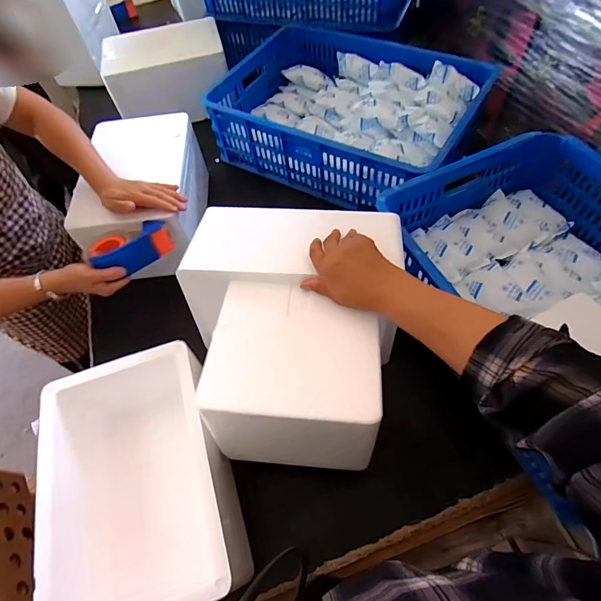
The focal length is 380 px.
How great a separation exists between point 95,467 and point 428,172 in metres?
0.757

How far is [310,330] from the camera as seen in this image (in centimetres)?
50.3

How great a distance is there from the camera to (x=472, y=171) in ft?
2.460

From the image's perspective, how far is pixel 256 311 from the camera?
1.725 ft

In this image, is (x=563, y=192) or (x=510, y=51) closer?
(x=563, y=192)

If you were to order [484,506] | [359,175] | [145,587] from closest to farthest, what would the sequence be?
[145,587]
[484,506]
[359,175]

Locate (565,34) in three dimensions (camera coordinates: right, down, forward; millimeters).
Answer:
(571, -572, 811)

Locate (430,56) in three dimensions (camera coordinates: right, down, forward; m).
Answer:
(0.314, -0.589, 0.911)

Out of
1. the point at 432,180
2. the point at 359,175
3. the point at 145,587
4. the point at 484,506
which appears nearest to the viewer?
the point at 145,587

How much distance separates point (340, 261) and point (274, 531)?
1.418 feet

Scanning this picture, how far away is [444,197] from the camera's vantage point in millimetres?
776

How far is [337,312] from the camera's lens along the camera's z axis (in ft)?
1.672

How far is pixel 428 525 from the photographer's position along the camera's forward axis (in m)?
0.573

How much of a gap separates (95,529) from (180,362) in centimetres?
26.1

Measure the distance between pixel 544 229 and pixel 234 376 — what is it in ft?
2.320

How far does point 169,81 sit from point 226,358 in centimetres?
95.9

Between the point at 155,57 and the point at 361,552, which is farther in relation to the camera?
the point at 155,57

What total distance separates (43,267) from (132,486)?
2.200 ft

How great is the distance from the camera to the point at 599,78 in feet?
2.540

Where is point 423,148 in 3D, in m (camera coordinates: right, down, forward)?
(0.281, -0.346, 0.859)

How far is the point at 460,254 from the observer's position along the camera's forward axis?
0.759m

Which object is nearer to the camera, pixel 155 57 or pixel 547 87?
pixel 547 87

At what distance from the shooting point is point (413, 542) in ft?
1.877
